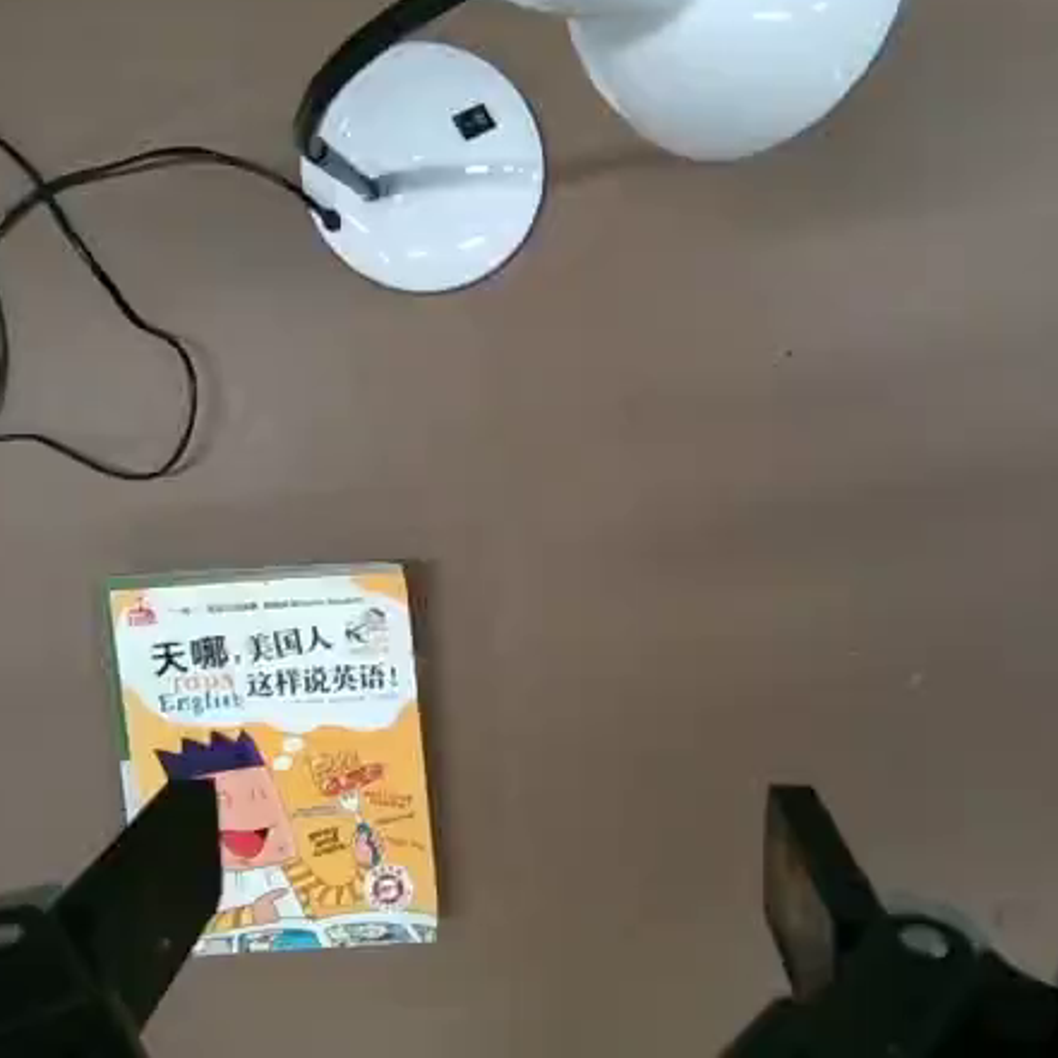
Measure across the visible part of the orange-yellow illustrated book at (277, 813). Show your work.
Real size ≈ 23.5 cm
Endpoints: (256, 571), (289, 949)
Size in the image = √((289 − 256)² + (949 − 571)²) = 379 px
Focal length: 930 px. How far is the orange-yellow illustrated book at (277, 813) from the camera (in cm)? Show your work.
Depth = focal length × real size / size in the image = 930 × 23.5 / 379 = 57.7 cm
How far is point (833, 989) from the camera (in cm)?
8.6
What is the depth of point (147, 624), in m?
0.540
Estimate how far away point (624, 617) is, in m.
0.578
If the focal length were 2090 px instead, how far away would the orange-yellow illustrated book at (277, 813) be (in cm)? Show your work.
Depth = focal length × real size / size in the image = 2090 × 23.5 / 379 = 129.6 cm
